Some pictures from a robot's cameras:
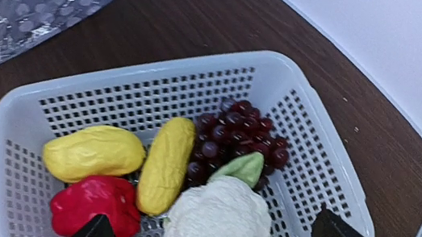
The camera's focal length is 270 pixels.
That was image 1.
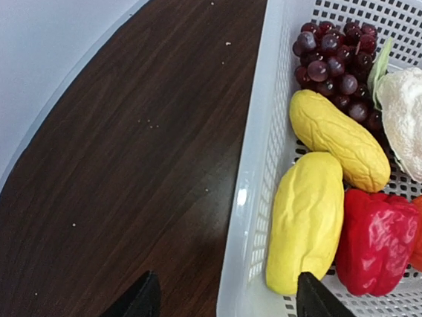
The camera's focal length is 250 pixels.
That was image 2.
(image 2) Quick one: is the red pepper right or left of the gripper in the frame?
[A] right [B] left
A
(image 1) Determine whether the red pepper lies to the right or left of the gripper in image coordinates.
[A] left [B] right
A
